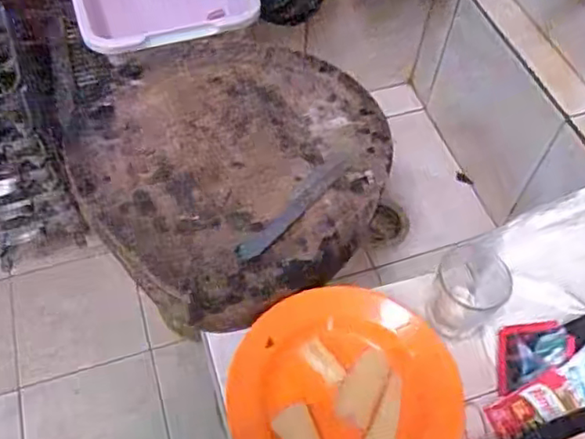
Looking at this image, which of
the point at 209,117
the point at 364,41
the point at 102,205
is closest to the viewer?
the point at 102,205

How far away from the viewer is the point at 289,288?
59.6 centimetres

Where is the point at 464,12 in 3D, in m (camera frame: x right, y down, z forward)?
(0.288, -0.346, 0.999)

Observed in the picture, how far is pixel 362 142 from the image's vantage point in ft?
2.25

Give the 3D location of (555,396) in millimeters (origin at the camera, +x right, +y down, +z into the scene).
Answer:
(238, 159, 545)

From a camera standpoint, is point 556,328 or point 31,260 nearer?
point 556,328

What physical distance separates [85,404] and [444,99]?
97.2cm

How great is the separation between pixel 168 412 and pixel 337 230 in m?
0.84

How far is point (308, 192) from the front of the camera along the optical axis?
64.0 centimetres

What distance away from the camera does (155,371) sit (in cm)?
133.3

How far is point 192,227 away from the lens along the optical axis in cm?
62.2

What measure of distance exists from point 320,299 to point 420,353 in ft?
0.36

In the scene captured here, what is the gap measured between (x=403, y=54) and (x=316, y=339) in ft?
2.31

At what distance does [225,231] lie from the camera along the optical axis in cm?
61.9

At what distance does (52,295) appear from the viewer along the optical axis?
4.597ft

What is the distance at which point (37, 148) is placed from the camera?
116.4cm

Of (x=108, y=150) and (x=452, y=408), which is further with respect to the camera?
(x=108, y=150)

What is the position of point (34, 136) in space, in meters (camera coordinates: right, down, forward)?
(-0.490, -0.157, 1.149)

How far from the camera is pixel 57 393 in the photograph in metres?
1.31

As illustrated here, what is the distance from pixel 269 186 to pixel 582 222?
12.11 inches

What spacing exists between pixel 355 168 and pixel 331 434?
0.908ft

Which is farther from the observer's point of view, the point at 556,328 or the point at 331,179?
the point at 331,179

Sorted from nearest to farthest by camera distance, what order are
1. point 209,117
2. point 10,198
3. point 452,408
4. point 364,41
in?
point 452,408
point 209,117
point 364,41
point 10,198
